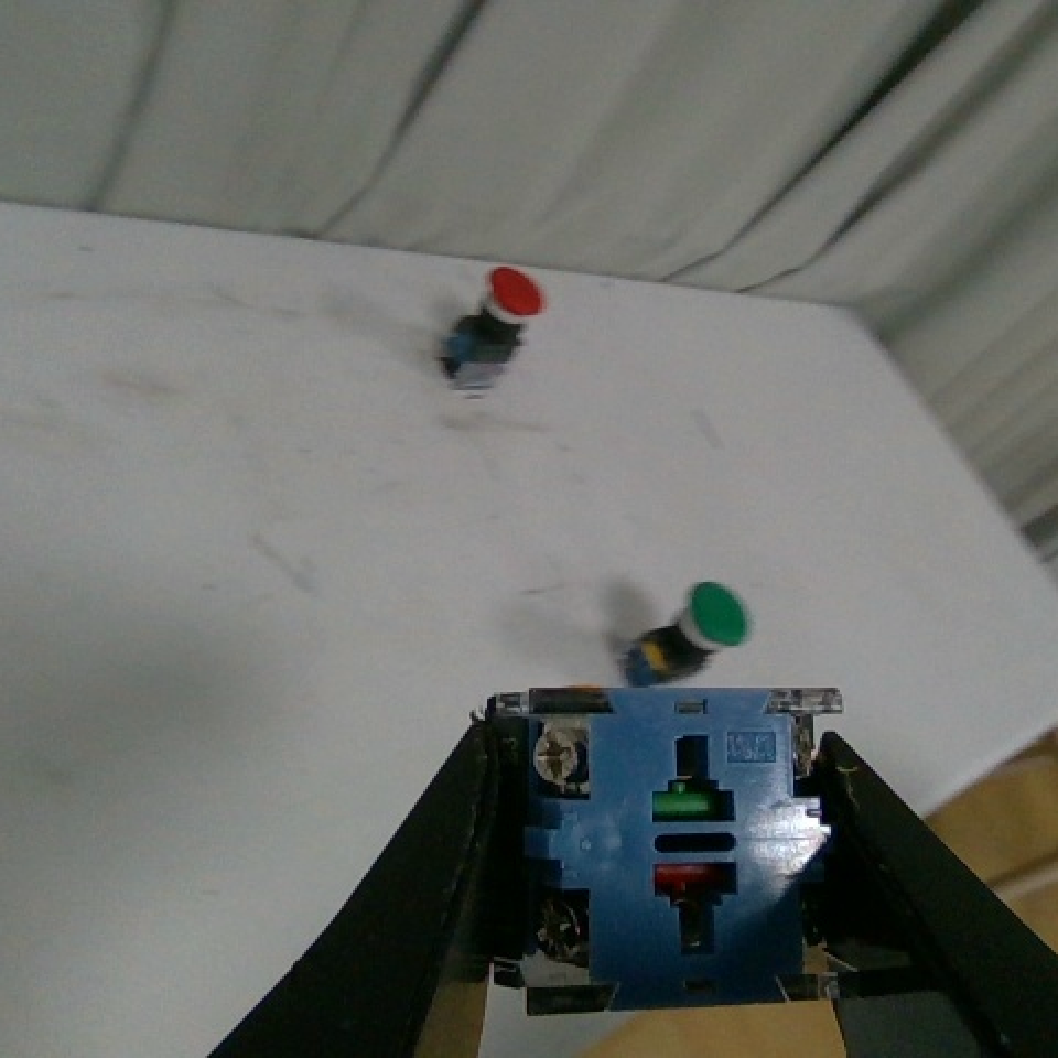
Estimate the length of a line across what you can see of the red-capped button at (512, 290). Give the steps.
Actual size ~ 3.6 cm
Edges: (493, 271), (537, 314)
Apparent size = sqrt((537 - 493)**2 + (314 - 271)**2) = 62 px
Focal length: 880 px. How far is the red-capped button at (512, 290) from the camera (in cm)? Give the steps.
Depth = focal length * actual size / apparent size = 880 * 3.6 / 62 = 51.1 cm
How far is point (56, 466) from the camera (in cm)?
38.4
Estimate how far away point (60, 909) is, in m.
0.29
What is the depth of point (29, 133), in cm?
41.3
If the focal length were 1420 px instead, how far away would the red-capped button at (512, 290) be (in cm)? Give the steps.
Depth = focal length * actual size / apparent size = 1420 * 3.6 / 62 = 82.5 cm
